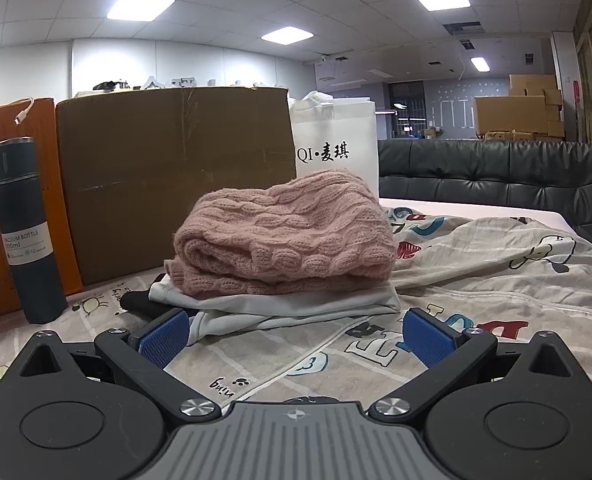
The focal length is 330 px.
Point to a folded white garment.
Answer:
[287, 303]

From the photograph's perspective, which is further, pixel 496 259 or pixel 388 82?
pixel 388 82

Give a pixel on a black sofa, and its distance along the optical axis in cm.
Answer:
[505,176], 133.2 cm

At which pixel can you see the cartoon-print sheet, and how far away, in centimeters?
(505, 274), 30.1 centimeters

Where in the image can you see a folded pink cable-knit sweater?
(287, 238)

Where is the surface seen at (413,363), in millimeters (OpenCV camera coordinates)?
(83, 88, 213)

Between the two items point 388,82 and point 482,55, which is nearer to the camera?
point 482,55

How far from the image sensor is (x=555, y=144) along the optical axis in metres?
1.143

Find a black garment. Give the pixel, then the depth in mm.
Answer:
(140,303), 278 mm

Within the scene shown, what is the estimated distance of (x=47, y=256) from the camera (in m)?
0.317

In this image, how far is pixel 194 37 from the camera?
3.733 meters

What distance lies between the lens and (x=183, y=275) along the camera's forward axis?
28.9 cm

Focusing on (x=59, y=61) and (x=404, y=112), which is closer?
(x=59, y=61)

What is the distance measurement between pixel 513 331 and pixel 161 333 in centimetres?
25.2

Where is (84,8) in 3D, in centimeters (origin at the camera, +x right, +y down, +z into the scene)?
(-210.4, -227.6, 215.6)

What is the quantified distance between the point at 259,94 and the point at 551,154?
137.3 cm

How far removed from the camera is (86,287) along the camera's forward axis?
1.358 ft

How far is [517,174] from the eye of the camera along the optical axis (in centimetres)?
127.9

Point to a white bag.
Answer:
[333,149]

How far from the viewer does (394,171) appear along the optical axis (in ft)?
5.863

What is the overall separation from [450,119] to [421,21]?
2.413 metres

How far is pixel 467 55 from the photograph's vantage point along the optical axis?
175.54 inches

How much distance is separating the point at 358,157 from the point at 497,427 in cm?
71.5
